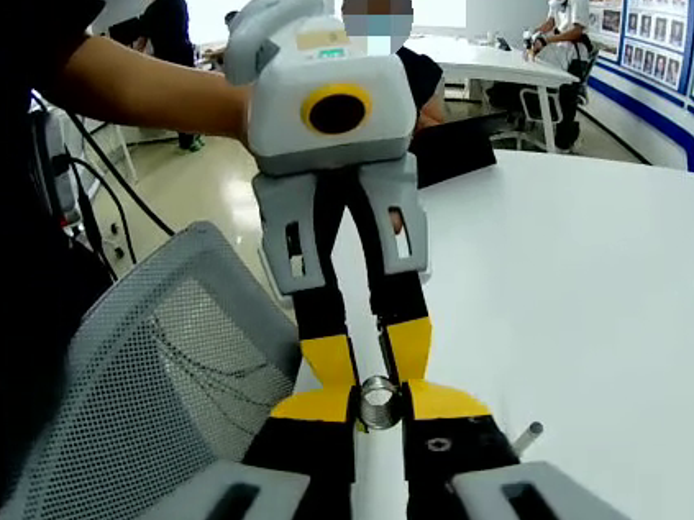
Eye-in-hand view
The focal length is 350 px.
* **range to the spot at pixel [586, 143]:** 259.5 cm
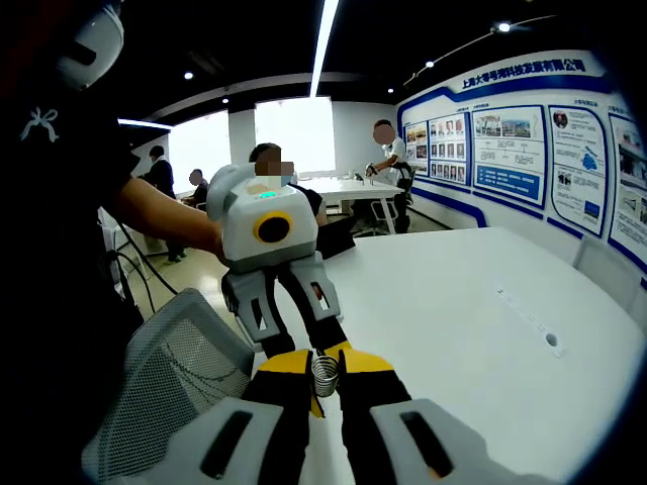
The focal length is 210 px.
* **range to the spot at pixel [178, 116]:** 339.2 cm
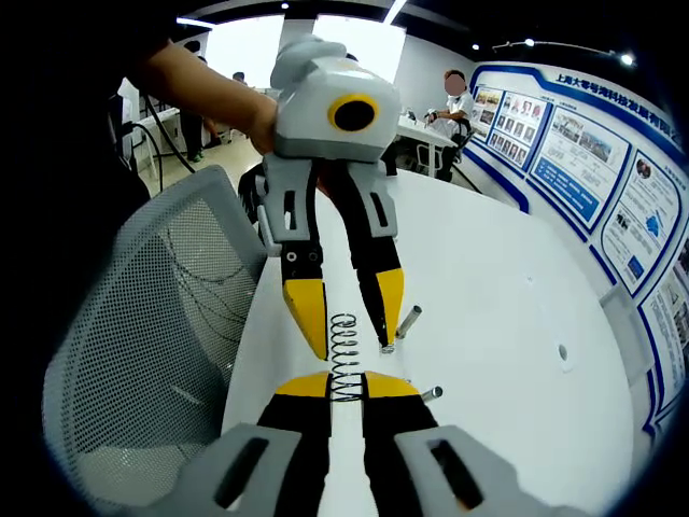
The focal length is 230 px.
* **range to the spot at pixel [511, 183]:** 228.8 cm
